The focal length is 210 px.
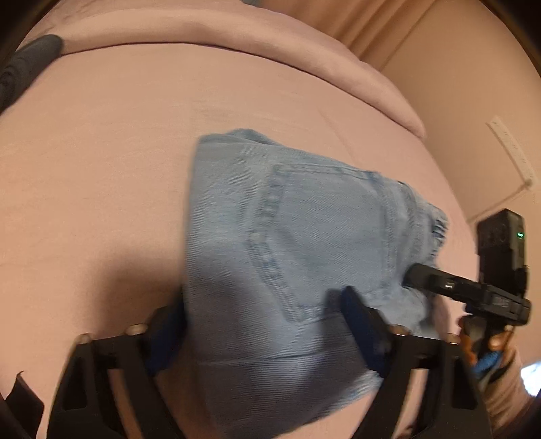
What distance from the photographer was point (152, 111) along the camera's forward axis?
15.4cm

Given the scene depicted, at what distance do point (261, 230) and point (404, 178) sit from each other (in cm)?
34.4

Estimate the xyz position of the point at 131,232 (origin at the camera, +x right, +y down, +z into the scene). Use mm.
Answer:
(-81, 1, 104)

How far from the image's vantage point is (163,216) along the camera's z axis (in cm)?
11.7

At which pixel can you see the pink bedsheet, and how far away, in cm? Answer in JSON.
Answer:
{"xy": [101, 168], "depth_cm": 11.0}

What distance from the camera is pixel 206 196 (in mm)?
116

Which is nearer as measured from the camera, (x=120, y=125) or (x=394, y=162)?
(x=120, y=125)

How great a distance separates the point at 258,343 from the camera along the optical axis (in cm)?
8.9

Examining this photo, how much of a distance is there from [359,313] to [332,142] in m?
0.233

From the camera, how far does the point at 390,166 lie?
309 mm

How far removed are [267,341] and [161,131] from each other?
175 millimetres

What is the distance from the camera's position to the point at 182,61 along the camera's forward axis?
22.6 centimetres

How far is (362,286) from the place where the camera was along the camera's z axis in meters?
0.125

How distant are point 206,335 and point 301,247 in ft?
0.222

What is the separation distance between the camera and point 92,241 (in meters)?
0.090

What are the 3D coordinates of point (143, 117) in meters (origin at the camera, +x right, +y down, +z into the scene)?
(-0.116, -0.105, 0.147)

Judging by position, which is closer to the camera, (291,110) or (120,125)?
(120,125)

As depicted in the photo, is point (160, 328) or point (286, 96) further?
point (286, 96)
